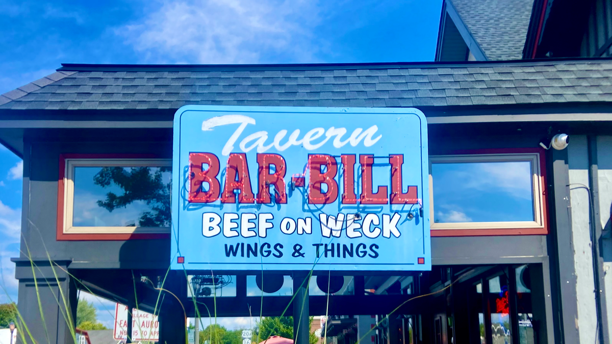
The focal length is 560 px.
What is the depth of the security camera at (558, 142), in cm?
606.2
